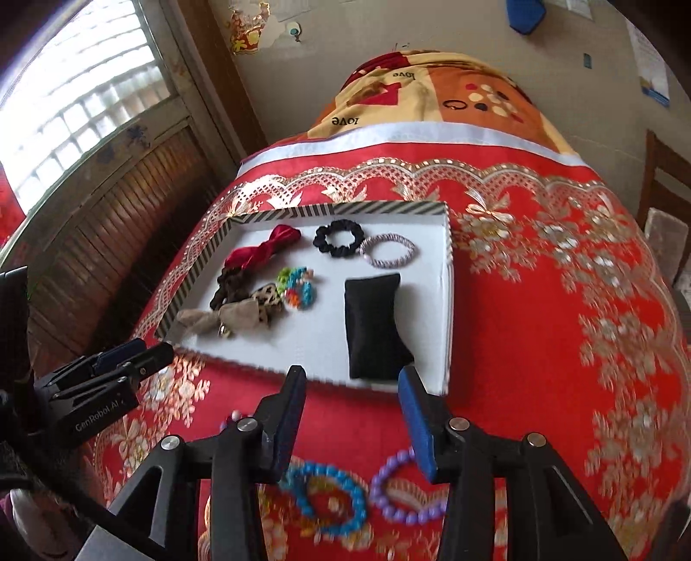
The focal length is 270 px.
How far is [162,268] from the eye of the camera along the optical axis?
521 millimetres

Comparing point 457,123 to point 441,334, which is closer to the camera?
point 441,334

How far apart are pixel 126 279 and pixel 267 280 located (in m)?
0.395

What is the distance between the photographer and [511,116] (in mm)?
339

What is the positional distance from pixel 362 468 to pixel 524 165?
45.2 centimetres

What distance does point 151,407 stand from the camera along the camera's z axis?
0.249 m

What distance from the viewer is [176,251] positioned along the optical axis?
557 mm

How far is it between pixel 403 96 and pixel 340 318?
1.501ft

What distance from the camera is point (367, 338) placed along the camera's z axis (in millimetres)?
205

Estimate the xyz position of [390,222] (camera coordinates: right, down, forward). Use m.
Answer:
(0.054, -0.105, 0.326)

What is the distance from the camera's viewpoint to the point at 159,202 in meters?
0.487

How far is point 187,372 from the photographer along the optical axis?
0.877 feet

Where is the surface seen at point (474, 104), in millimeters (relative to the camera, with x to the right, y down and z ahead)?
(245, -388, 363)

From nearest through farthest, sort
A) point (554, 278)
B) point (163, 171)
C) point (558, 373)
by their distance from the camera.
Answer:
point (558, 373) → point (554, 278) → point (163, 171)

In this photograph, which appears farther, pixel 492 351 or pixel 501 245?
pixel 501 245

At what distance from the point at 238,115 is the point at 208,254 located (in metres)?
0.590

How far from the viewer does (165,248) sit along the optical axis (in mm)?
525

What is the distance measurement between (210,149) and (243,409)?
713 millimetres

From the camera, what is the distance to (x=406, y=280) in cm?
27.2

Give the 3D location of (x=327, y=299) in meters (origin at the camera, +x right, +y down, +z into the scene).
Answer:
(-0.021, -0.005, 0.280)

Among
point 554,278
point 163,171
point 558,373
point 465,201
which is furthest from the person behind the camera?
point 163,171

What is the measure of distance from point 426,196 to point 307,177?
20.4 centimetres

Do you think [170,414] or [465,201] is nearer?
[170,414]
